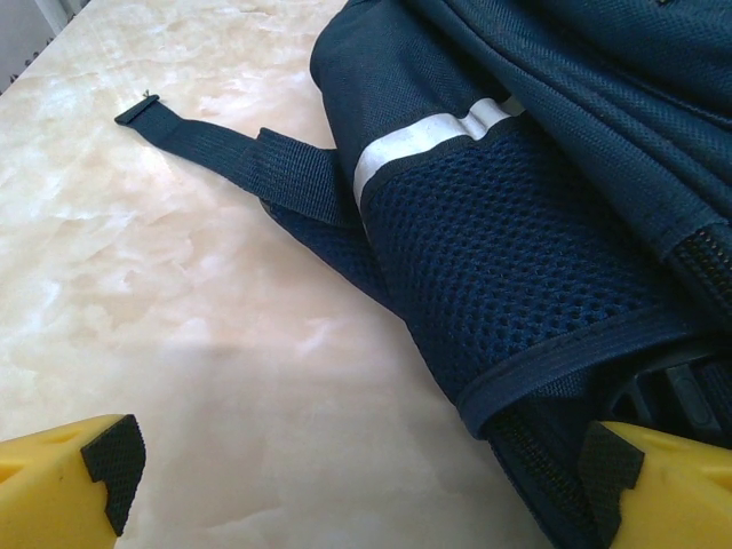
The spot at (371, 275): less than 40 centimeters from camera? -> yes
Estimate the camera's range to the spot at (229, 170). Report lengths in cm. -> 22 centimeters
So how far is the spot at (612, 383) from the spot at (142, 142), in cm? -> 25 centimeters
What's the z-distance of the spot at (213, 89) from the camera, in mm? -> 272 millimeters
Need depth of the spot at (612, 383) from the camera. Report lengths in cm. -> 10 centimeters
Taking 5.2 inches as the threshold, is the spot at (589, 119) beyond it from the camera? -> no
